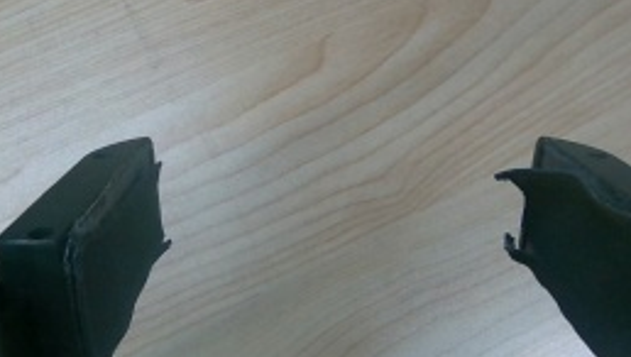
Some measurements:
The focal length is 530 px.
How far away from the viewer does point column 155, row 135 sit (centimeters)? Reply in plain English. It's about 21.0 cm away.
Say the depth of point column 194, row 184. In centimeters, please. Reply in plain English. Point column 194, row 184 sits about 20.4 cm away.
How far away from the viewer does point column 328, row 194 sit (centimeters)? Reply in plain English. Approximately 20.5 cm.
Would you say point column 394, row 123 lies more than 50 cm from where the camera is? No
